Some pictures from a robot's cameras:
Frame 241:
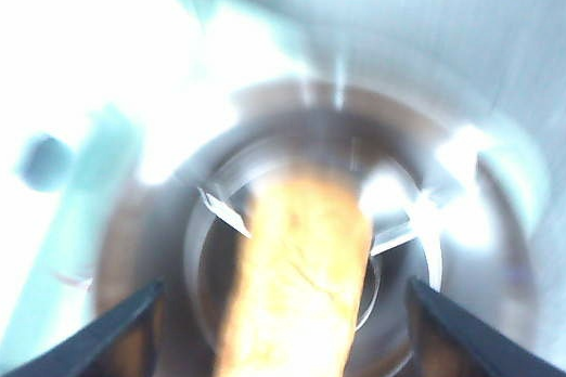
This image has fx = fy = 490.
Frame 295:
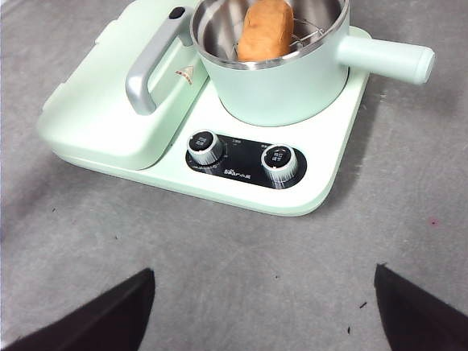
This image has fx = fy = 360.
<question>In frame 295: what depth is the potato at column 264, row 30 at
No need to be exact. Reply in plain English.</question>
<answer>The depth is 352mm.</answer>
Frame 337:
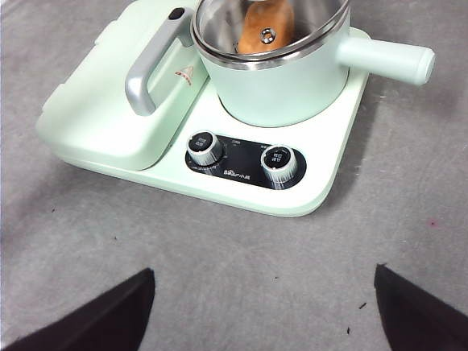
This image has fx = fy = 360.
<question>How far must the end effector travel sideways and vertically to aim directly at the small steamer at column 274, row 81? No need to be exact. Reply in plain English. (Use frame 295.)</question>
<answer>9mm right and 46mm up.</answer>
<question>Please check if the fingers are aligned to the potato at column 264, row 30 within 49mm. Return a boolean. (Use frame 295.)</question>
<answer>false</answer>
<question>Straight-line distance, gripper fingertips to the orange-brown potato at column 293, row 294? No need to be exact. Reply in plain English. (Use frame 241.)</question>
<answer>Something like 45mm.</answer>
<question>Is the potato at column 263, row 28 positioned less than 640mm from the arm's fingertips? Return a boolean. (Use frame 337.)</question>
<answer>true</answer>
